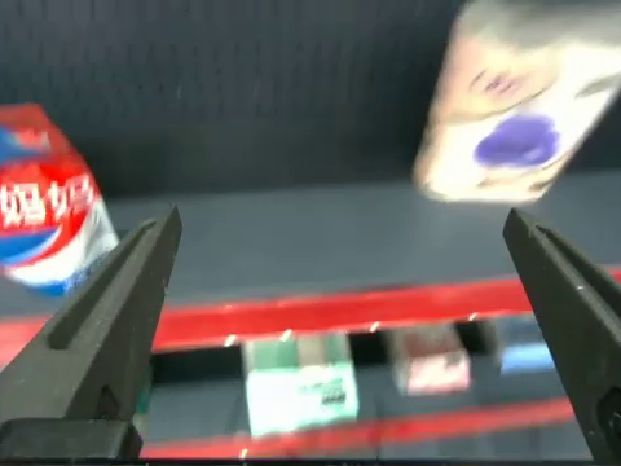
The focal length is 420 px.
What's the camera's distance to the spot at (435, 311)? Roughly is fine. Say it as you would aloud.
four hundred ten millimetres
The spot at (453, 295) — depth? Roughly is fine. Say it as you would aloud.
four hundred seven millimetres
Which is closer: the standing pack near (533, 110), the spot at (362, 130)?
the standing pack near (533, 110)
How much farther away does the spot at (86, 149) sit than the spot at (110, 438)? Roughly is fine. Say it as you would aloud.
four hundred fifty-seven millimetres
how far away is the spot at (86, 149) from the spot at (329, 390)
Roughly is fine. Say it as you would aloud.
five hundred three millimetres
